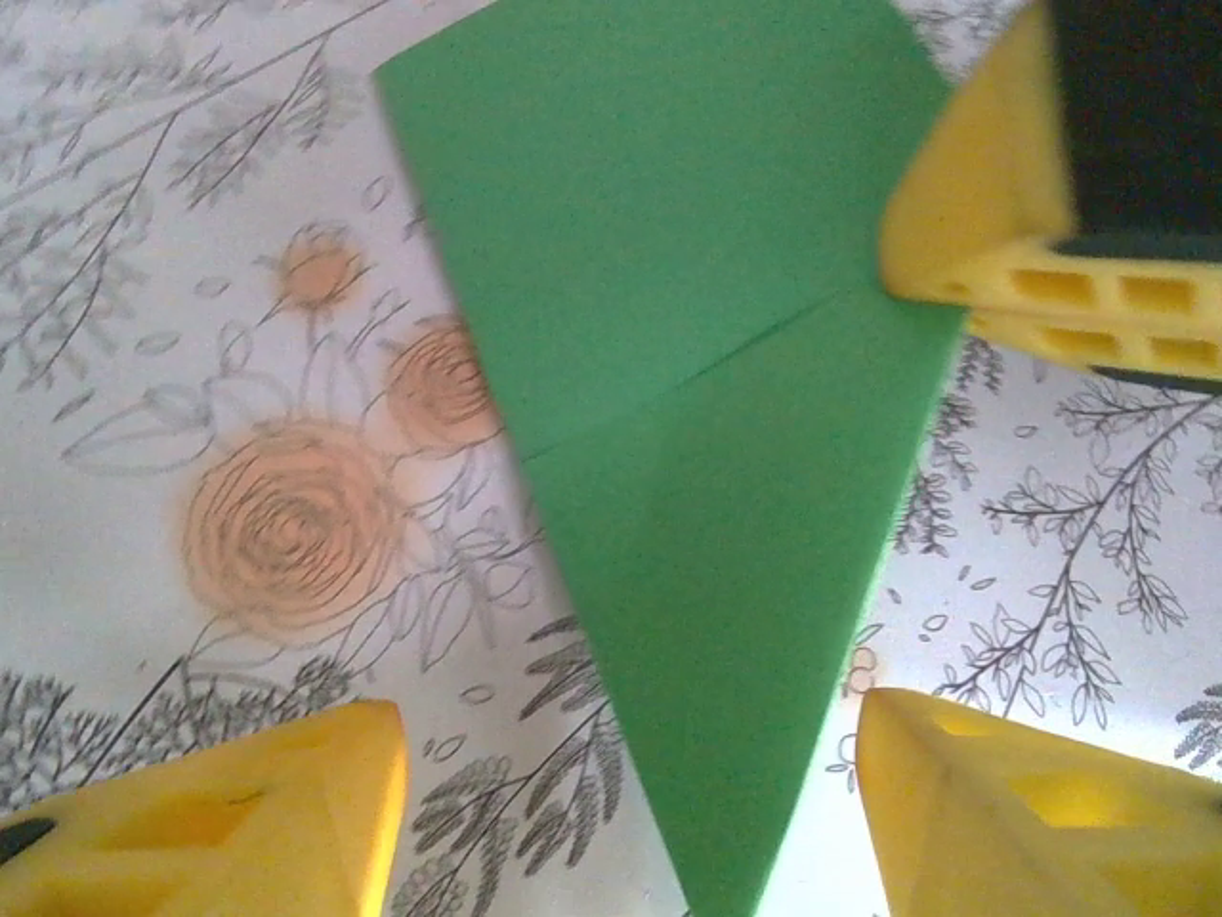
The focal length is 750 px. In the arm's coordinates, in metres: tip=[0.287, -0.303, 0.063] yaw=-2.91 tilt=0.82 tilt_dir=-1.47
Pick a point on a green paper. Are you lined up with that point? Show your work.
Green paper: pixel (655, 180)
Where the gripper would land if lowered straight down: (597, 733)
Error right in the image ≈ 0.009 m
Error up in the image ≈ 0.103 m
Image right, in the arm's axes = (cos(yaw), sin(yaw)) = (cos(-2.91), sin(-2.91)) = (-0.973, -0.230)
Image up, in the arm's axes = (-sin(yaw), cos(yaw)) = (0.230, -0.973)
Move = error right · image right + error up · image up = 0.009 · (-0.973, -0.230) + 0.103 · (0.230, -0.973) = (0.015, -0.102) m
Goal = tip + move = (0.287, -0.303) + (0.015, -0.102) = (0.302, -0.405) m
Distance to move = √(0.015² + (-0.102)²) = 0.103 m
Lined up (within 0.02 m)? 0.103 ≥ 0.02, so no
